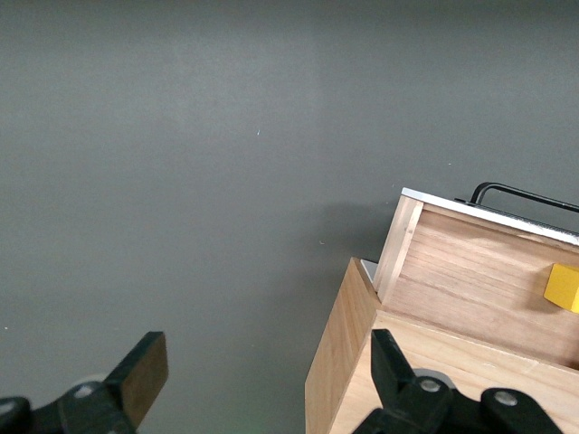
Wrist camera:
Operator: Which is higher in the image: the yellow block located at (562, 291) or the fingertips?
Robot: The yellow block located at (562, 291) is higher in the image.
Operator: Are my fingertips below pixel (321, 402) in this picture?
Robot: No.
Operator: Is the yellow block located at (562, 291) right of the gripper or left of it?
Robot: Right, I think.
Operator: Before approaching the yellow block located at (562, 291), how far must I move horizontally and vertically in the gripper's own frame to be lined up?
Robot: You'd move 0.345 m to the right and 0.049 m down.
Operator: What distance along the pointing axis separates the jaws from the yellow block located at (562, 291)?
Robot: That'd be 0.264 m.
